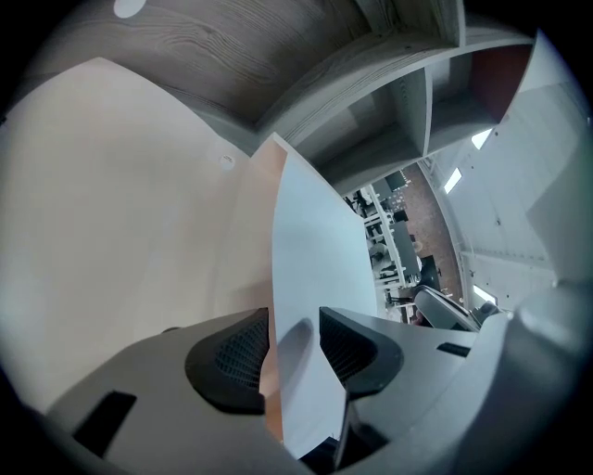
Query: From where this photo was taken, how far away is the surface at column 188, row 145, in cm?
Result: Close to 11.6 centimetres.
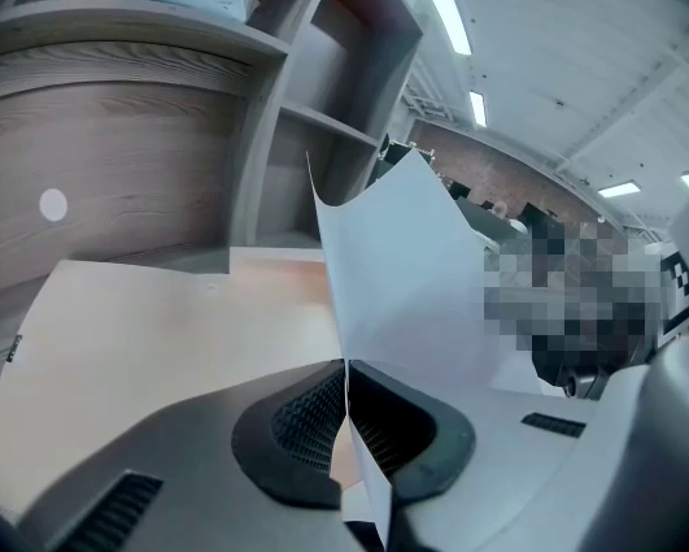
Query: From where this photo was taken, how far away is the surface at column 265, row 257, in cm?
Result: Close to 29.9 centimetres.
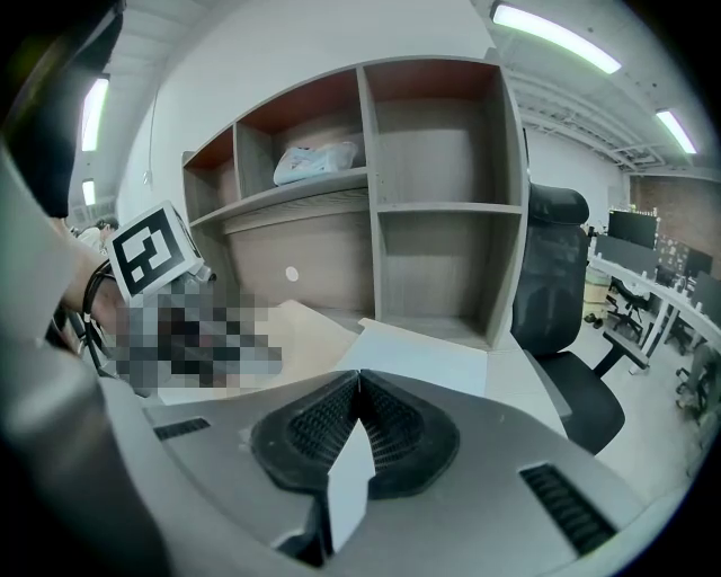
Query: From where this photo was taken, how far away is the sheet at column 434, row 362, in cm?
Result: Close to 23.0 centimetres.
